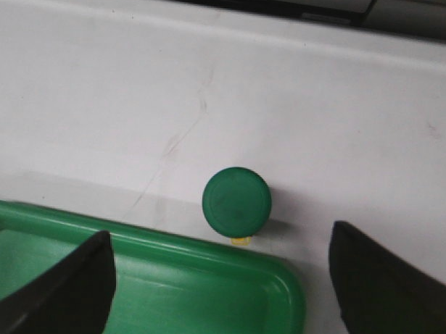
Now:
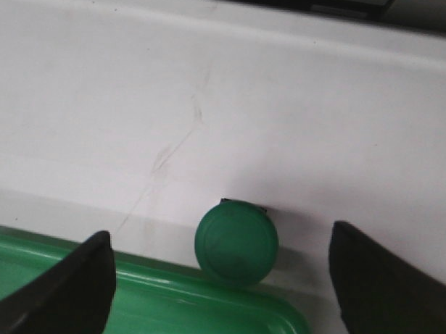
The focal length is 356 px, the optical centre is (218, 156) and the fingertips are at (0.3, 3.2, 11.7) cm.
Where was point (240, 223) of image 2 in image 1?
[240, 184]
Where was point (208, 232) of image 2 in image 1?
[213, 192]
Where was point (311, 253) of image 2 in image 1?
[303, 227]
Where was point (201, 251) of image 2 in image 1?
[208, 208]
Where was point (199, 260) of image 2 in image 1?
[205, 216]
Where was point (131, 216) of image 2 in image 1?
[145, 194]
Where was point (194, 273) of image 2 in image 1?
[200, 241]
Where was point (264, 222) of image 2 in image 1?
[260, 183]
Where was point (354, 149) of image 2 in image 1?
[340, 136]
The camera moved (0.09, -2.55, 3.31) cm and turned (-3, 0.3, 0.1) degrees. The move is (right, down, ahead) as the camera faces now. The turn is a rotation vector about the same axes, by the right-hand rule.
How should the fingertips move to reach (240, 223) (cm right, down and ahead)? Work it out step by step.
Match in image 1: (240, 184)
Lens distortion: small
Corrected for the turn = (240, 184) rotated by (3, -0.3, -0.1) degrees = (238, 165)
Shift in y = 165 − 223 = -58 px
Pixels from centre = 165 − 156 = 9 px
Depth = (focal length × move down − pixels from centre × move ahead) ÷ shift = (356 × (-2.55) − 9 × 3.31) ÷ (-58) = (-907.8 − 29.79) ÷ (-58) = -937.59 ÷ (-58) = 16.2 cm
Right of the camera = (x − centre x) × depth ÷ focal length = (240 − 218) × 16.2 ÷ 356 = 1.0 cm
Down from the camera = (y − centre y) × depth ÷ focal length = (223 − 156) × 16.2 ÷ 356 = 3.0 cm
From the fingertips = (right, down, depth) − fingertips = (1.0, 3.0, 16.2) − (0.3, 3.2, 11.7) = (0.7, -0.2, 4.5) cm
Between the fingers? no
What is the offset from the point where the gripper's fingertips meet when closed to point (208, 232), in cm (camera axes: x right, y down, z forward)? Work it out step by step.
Match in image 1: (213, 192)
Lens distortion: small
Corrected for the turn = (213, 192) rotated by (3, -0.3, -0.1) degrees = (211, 173)
Shift in y = 173 − 232 = -59 px
Pixels from centre = 173 − 156 = 17 px
Depth = (focal length × move down − pixels from centre × move ahead) ÷ shift = (356 × (-2.55) − 17 × 3.31) ÷ (-59) = (-907.8 − 56.27) ÷ (-59) = -964.07 ÷ (-59) = 16.3 cm
Right of the camera = (x − centre x) × depth ÷ focal length = (208 − 218) × 16.3 ÷ 356 = -0.5 cm
Down from the camera = (y − centre y) × depth ÷ focal length = (232 − 156) × 16.3 ÷ 356 = 3.5 cm
From the fingertips = (right, down, depth) − fingertips = (-0.5, 3.5, 16.3) − (0.3, 3.2, 11.7) = (-0.8, 0.3, 4.6) cm
Between the fingers? no
